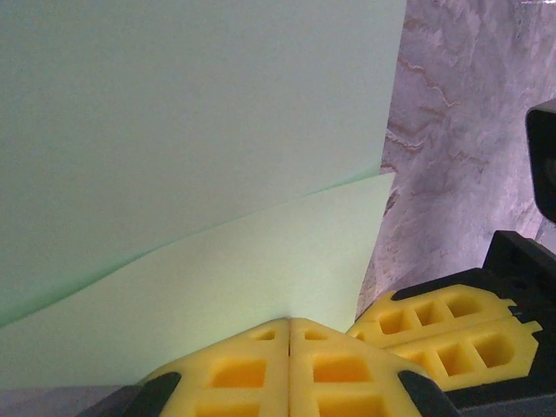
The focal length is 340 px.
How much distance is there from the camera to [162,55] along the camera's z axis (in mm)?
48

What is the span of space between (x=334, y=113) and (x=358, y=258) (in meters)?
0.05

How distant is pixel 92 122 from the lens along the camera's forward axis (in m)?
0.04

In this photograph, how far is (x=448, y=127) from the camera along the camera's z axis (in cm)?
13.0

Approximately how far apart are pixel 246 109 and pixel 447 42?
8.3 centimetres

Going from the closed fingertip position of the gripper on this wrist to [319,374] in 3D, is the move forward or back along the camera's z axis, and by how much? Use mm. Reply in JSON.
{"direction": "back", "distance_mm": 22}

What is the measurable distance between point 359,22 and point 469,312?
0.10m

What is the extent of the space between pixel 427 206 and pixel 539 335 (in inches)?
2.33

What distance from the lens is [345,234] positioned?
9.8 cm

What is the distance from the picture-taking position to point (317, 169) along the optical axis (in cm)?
8.0

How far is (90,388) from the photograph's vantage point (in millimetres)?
56

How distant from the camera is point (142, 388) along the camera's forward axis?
0.209 ft

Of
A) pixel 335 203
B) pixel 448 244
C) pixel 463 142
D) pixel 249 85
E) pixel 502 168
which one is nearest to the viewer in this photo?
pixel 249 85

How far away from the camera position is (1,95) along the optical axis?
37 mm

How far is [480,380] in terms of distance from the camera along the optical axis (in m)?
0.09

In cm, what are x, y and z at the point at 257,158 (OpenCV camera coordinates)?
(-0.5, -1.0, 6.6)

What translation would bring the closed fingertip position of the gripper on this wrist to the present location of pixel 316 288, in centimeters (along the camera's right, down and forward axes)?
(0.8, -1.2, 0.4)

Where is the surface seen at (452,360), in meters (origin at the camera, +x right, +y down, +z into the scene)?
(0.053, 0.047, 0.105)

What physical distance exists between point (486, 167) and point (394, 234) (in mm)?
97

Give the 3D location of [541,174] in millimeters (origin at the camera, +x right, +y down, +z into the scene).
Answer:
(87, -12, 113)

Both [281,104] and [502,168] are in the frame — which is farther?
[502,168]

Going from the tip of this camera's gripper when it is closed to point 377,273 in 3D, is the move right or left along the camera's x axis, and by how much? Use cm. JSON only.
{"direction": "right", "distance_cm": 3.4}

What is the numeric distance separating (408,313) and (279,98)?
92 millimetres

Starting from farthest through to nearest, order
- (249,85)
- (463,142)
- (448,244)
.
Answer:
(448,244) > (463,142) > (249,85)

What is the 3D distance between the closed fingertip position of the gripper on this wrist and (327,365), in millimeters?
23

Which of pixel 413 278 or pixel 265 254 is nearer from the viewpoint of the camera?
pixel 265 254

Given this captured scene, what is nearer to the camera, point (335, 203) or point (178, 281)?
point (178, 281)
